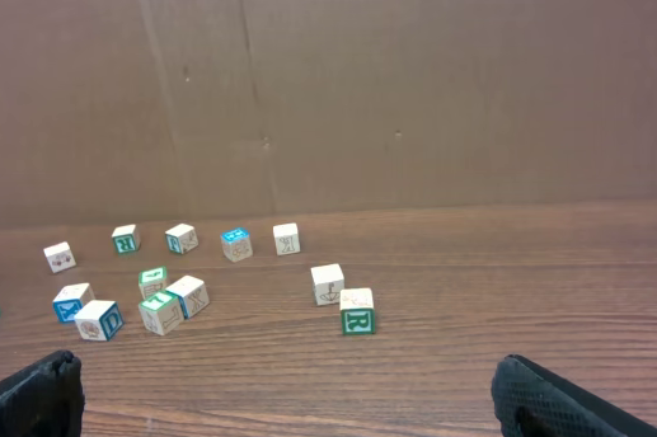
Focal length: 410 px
Question: How far in front of the end effector tip, along its axis, is the blue-marked cube located at (74, 296)? A rough figure will do.
Answer: Approximately 30 cm

Question: What lateral correction lines the TCP up with the blue-marked cube located at (74, 296)? A rough figure will do.
Answer: 25 cm to the left

